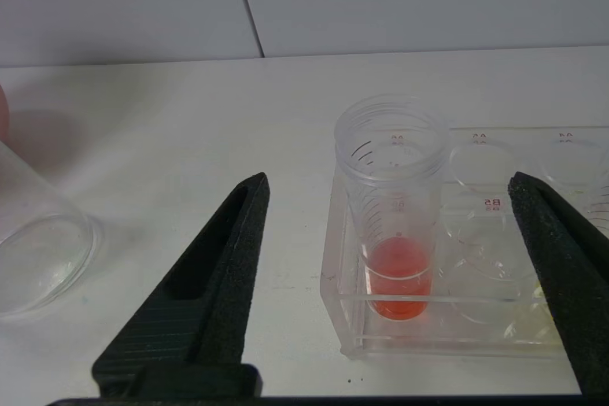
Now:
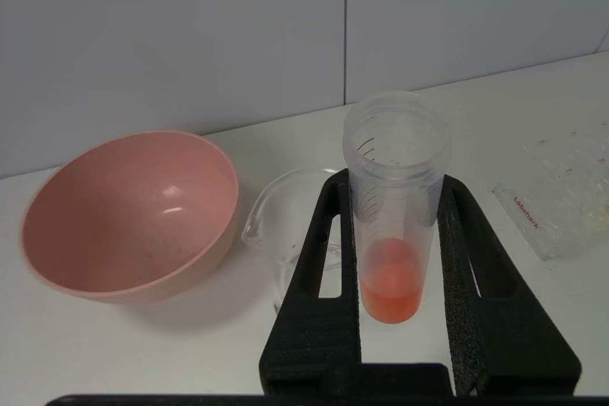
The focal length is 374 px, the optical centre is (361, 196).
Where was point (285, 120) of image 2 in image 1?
[183, 64]
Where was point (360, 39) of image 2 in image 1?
out of view
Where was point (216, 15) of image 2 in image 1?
out of view
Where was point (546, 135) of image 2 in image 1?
[520, 154]
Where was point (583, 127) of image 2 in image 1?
[605, 157]
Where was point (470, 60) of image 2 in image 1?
[451, 22]
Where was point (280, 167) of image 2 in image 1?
[131, 114]
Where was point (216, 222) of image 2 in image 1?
out of view
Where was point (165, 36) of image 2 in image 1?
out of view
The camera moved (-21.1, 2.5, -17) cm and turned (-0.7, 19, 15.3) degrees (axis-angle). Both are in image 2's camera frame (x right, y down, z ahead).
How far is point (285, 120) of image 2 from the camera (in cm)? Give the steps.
Same point in image 1: (183, 64)
Lens distortion: small
Corrected for the turn = (183, 64) rotated by (0.7, -19, -15.3) degrees = (-49, 107)
Disparity in x = -49 - 285 = -334 px
Pixels from centre = -49 - 361 = -410 px
Depth = (focal length * move right - pixels from centre * move ahead) / disparity = (374 * (-21.1) - (-410) * (-17)) / (-334) = (-7891.4 - 6970) / (-334) = -14861.4 / (-334) = 44.5 cm
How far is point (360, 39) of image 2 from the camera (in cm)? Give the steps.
Same point in image 1: out of view, so can't triangulate
Estimated depth ≈ 40.1 cm
